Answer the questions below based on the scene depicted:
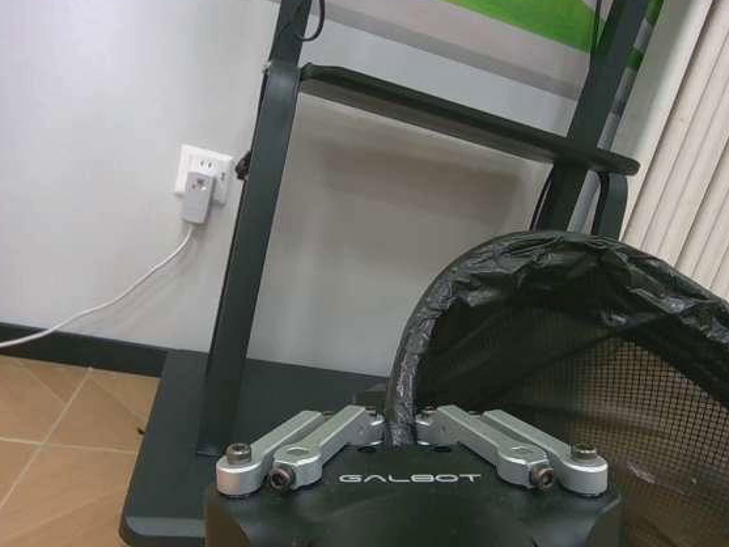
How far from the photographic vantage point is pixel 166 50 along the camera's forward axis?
0.829m

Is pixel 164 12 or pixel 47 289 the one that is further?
pixel 47 289

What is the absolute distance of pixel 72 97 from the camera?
0.823 m

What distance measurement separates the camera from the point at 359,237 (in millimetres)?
975

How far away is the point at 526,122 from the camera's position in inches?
38.25

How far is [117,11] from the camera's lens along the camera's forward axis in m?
0.801

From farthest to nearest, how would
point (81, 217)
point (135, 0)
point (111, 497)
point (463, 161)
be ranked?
point (463, 161) > point (81, 217) > point (135, 0) > point (111, 497)

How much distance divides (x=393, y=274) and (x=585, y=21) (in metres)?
0.583

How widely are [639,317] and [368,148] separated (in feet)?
2.391

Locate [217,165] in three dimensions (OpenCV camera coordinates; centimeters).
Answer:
(-25.1, -18.5, 88.6)

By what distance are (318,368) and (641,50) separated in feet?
2.847

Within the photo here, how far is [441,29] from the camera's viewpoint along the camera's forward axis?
896 millimetres

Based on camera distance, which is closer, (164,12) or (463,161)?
(164,12)

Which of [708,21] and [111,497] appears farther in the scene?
[708,21]

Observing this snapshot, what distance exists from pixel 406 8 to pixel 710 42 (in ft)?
1.652

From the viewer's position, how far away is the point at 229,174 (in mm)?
897

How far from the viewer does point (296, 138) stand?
0.901m

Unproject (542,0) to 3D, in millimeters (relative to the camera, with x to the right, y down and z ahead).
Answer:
(317, -485, 913)

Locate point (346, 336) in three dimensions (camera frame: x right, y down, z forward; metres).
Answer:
(-0.036, 0.127, 1.028)

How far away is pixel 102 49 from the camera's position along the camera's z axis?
2.662 ft

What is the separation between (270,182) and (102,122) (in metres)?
0.392

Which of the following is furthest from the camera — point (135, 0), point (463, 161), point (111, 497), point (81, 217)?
point (463, 161)

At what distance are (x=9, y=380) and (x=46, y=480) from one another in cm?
26.8
